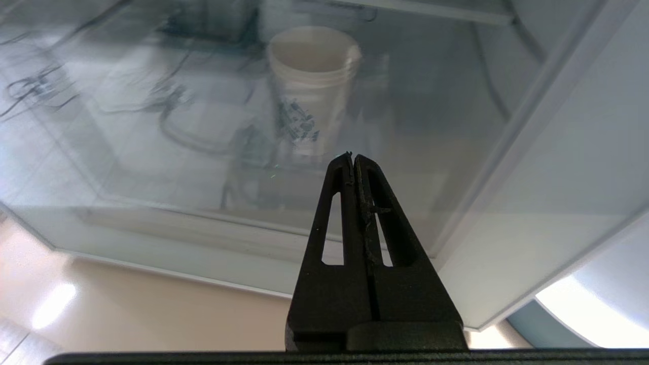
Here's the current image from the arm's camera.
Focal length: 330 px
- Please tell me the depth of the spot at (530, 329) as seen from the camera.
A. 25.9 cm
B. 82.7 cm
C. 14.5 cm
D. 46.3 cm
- A
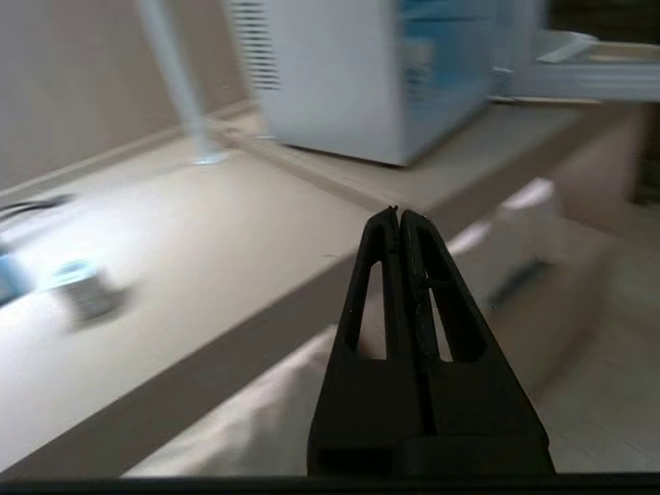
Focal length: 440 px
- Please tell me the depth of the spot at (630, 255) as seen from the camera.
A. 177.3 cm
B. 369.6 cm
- A
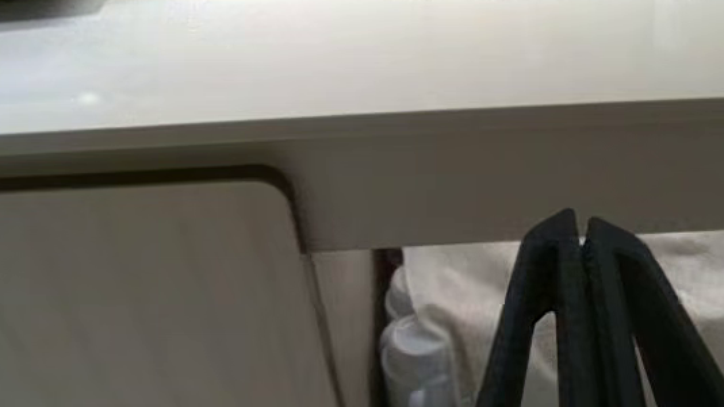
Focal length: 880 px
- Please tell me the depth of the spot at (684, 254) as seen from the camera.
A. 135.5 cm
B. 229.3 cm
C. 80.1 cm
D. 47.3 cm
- C
